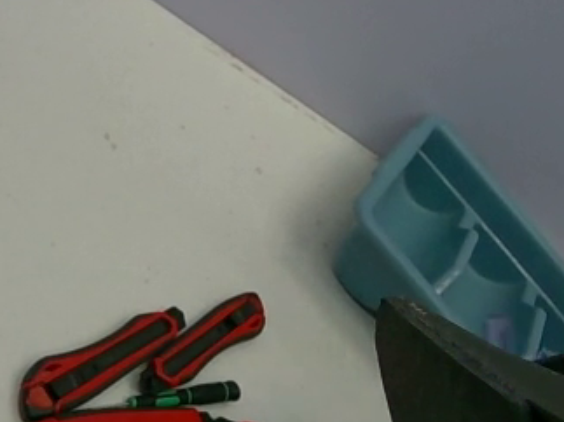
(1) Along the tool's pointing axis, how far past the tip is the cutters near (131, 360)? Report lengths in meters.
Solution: 0.164 m
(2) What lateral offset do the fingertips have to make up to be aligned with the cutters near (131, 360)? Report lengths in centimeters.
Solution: 4.1 cm to the left
